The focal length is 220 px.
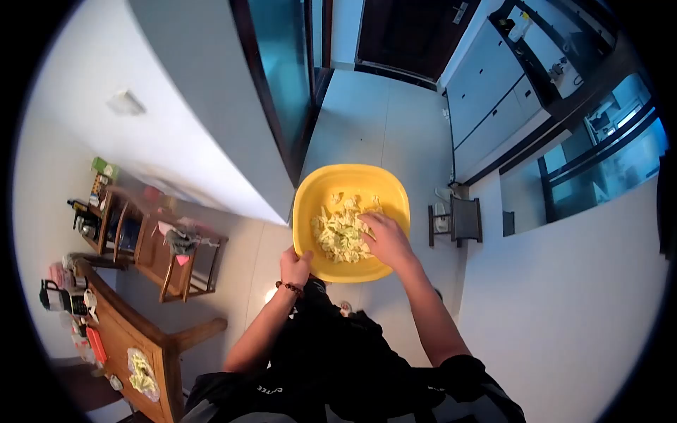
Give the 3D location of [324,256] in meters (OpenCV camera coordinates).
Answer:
(-0.052, 0.130, 0.558)

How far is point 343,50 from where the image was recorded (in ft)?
5.724

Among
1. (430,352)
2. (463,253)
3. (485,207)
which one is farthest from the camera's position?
(463,253)

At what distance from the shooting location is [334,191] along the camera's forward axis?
1.943ft

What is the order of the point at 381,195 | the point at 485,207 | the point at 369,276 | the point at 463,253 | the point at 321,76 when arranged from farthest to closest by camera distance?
the point at 321,76 > the point at 463,253 > the point at 485,207 > the point at 381,195 > the point at 369,276

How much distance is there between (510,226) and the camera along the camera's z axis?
1.241 m

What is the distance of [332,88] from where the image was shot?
6.260 ft

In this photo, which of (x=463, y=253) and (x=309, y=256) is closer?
(x=309, y=256)

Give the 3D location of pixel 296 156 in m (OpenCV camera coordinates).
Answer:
(-0.368, -0.385, 1.611)

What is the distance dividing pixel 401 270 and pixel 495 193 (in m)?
1.240

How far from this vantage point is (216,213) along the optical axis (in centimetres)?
167.3

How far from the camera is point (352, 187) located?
0.595m

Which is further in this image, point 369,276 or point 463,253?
point 463,253

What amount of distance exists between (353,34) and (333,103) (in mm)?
751

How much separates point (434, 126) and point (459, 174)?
1.823 ft

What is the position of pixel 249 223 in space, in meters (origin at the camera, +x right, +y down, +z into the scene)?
(-0.744, 0.133, 1.603)

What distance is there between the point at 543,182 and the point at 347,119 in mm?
2322

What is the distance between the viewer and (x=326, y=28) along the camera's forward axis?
4.956 feet

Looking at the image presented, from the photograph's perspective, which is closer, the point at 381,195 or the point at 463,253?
the point at 381,195

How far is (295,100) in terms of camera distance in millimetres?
1371

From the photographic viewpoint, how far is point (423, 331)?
0.380 metres

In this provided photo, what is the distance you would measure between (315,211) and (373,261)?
200 mm

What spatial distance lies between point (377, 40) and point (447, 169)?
60.46 inches
